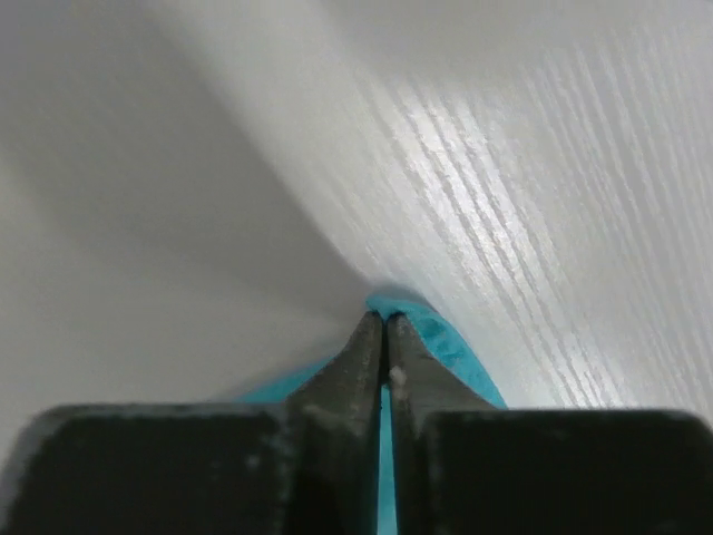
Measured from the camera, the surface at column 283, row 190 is 0.135 meters away.
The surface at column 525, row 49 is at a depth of 0.130 meters.
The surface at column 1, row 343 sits 0.140 meters from the camera.
